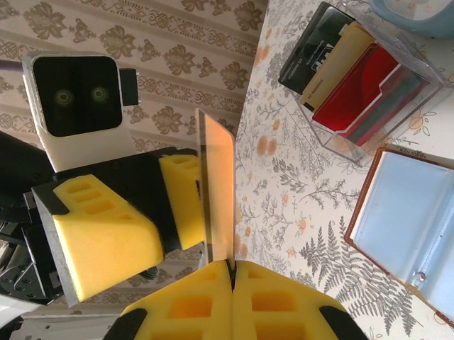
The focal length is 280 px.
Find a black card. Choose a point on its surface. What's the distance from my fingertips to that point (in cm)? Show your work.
Where the fingertips would meet: pixel (232, 275), depth ≈ 9.3 cm
Black card: pixel (320, 37), depth ≈ 27.7 cm
Forward = object depth - fingertip depth = 27.7 - 9.3 = 18.4 cm
Right of the fingertips ≈ 9.2 cm
Down from the fingertips ≈ -17.0 cm
Total distance = √(forward² + right² + down²) = √(18.4² + 9.2² + (-17.0)²) = 26.7 cm
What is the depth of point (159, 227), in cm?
18.3
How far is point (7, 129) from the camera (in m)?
0.555
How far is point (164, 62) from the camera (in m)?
0.627
